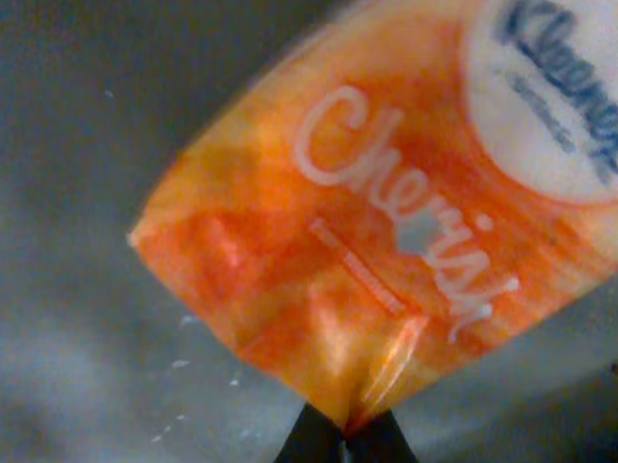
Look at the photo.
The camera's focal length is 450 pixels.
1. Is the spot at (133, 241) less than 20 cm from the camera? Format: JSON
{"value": true}
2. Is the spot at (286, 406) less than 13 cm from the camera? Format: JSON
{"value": true}
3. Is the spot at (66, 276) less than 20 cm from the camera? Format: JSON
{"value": true}
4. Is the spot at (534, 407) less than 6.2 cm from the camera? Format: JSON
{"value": false}
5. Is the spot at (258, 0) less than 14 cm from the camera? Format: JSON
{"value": true}
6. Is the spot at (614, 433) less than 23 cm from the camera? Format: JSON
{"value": true}
